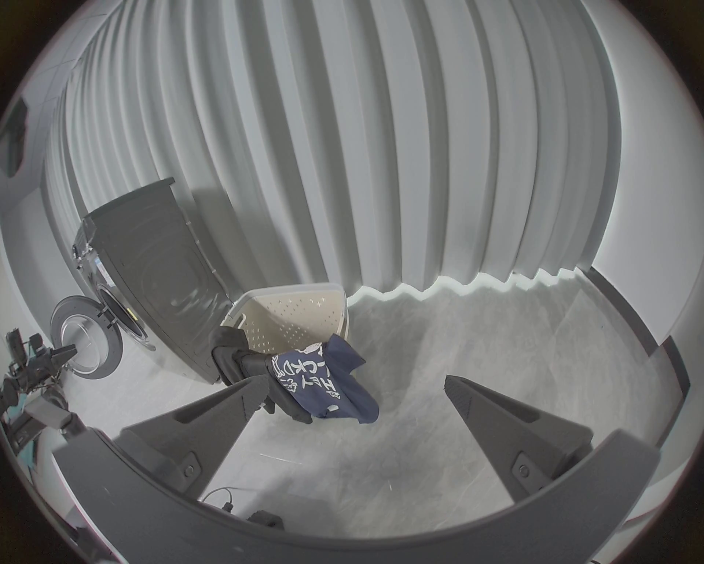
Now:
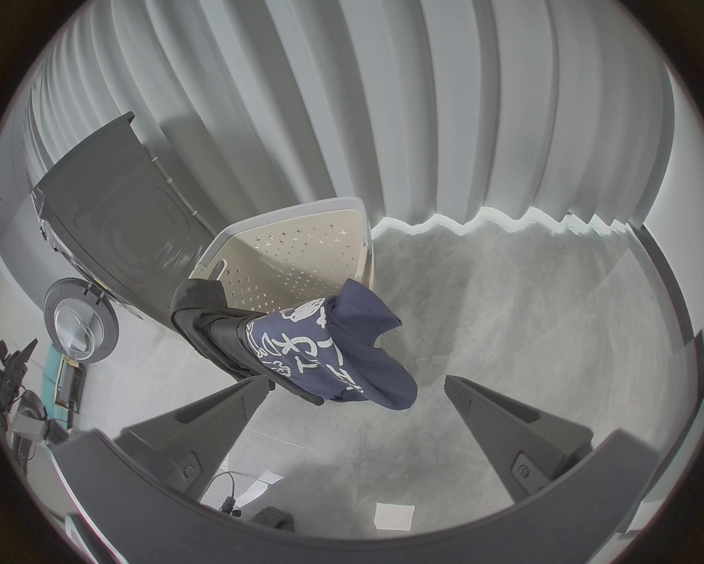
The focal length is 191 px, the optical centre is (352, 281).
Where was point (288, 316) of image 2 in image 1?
[302, 351]
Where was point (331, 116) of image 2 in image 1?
[325, 216]
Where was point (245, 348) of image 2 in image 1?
[268, 372]
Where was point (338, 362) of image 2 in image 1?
[327, 375]
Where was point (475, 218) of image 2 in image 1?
[433, 286]
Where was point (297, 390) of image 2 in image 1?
[294, 408]
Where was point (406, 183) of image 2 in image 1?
[377, 263]
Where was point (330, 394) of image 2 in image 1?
[318, 412]
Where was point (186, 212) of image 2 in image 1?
[207, 269]
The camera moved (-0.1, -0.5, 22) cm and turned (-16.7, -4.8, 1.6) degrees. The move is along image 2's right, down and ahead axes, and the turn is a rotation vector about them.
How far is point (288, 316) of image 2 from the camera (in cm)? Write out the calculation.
Same point in image 1: (302, 351)
Lens distortion: small
Without the rotation = (302, 351) rotated by (16.7, 4.8, -1.6) degrees = (322, 293)
Shift in x = 322 - 288 = 34 px
Pixels from centre = 322 - 352 = -30 px
Depth = (focal length * move right - pixels from centre * move ahead) / shift = (191 * (-0.1) - (-30) * 22) / 34 = (-19.1 - (-660)) / 34 = 640.9 / 34 = 18.8 cm
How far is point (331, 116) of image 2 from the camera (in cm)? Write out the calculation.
Same point in image 1: (325, 216)
Lens distortion: too large to triangulate
Estimated depth: about 43.1 cm
